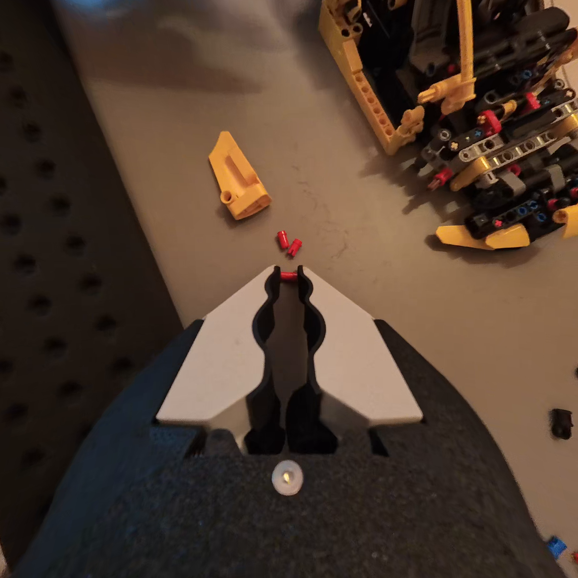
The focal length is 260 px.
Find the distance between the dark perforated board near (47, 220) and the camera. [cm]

~13.1 cm.

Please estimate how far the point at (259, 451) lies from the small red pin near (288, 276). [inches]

~3.8 in.

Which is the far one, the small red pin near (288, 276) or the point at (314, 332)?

The small red pin near (288, 276).

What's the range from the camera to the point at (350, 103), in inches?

~7.0 in.

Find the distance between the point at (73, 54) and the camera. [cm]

~16.9 cm.

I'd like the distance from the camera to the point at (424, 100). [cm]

~13.2 cm.

